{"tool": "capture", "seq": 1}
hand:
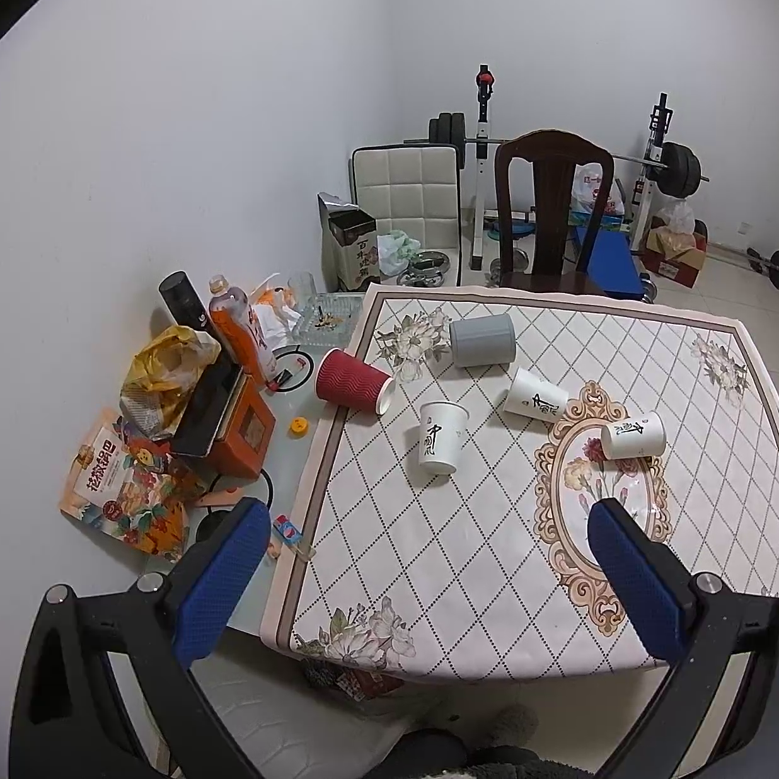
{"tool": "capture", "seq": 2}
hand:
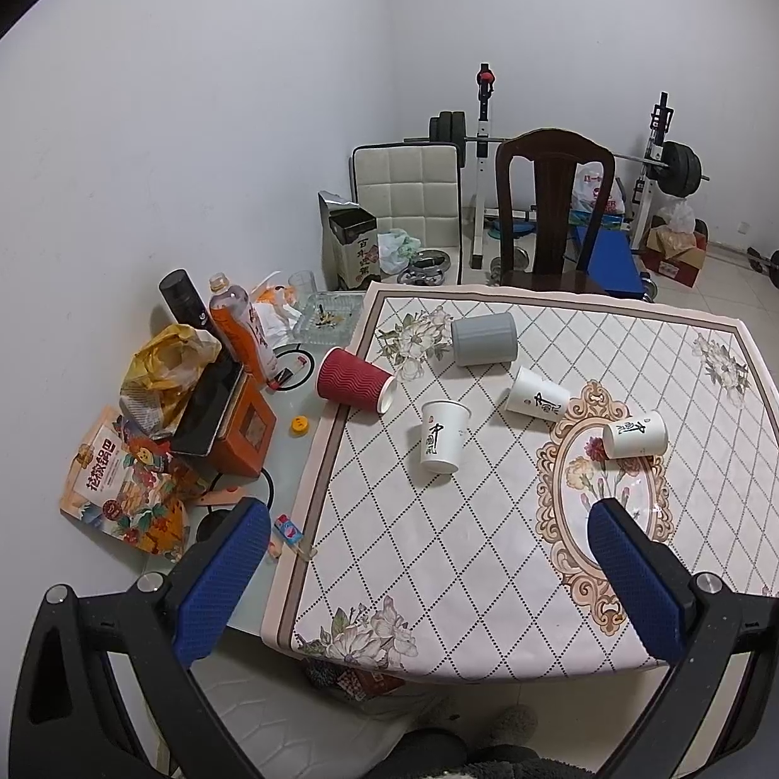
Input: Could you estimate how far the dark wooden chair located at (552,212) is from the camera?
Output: 121.1 cm
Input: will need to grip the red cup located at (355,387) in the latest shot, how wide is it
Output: 7.5 cm
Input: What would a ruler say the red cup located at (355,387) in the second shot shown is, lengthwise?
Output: 11.7 cm
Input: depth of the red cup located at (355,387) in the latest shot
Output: 58.2 cm
